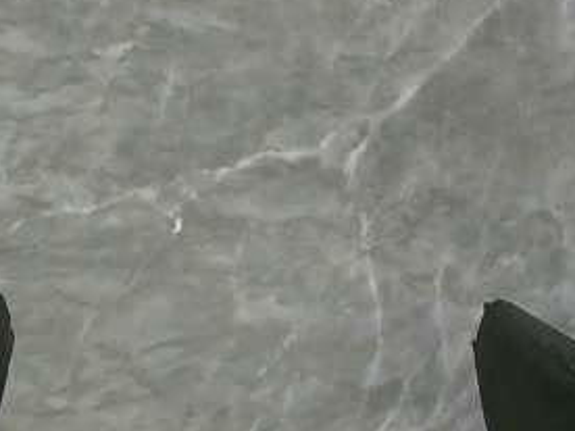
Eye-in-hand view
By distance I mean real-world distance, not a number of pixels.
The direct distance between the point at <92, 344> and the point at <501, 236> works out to eight inches.
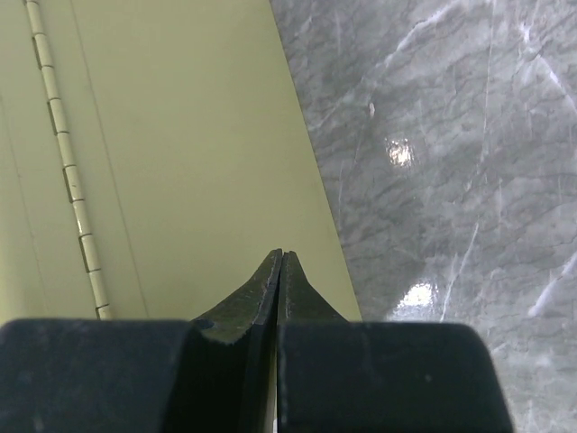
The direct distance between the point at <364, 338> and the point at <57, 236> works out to five inches.
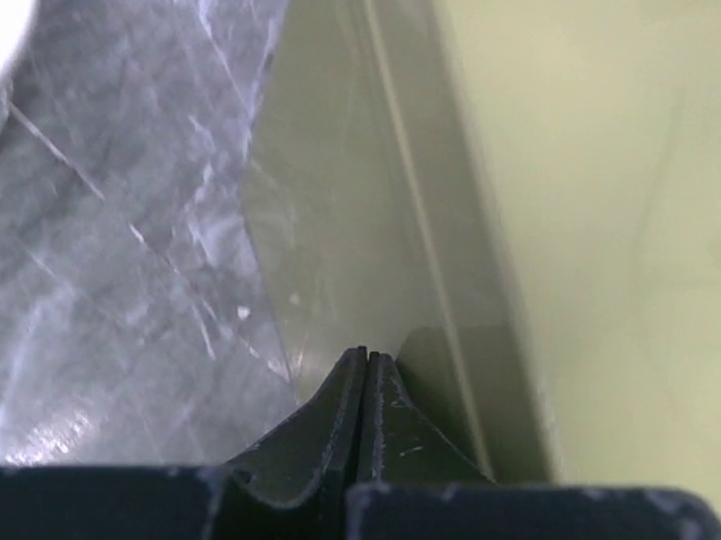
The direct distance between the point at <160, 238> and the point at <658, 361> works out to eight inches.
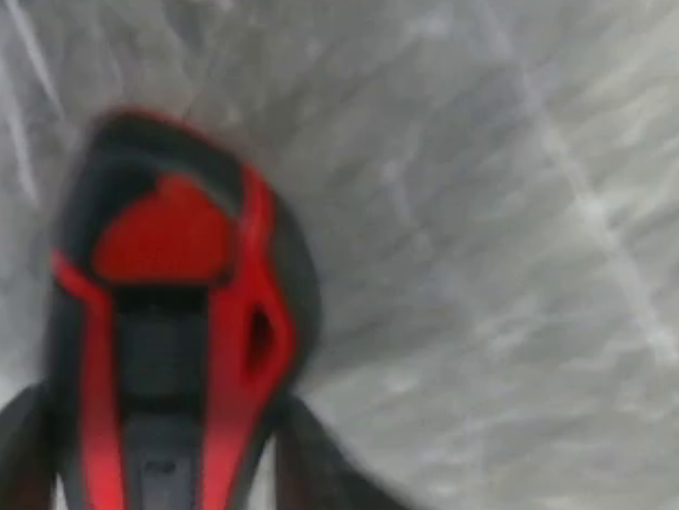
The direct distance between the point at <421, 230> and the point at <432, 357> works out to one inch.
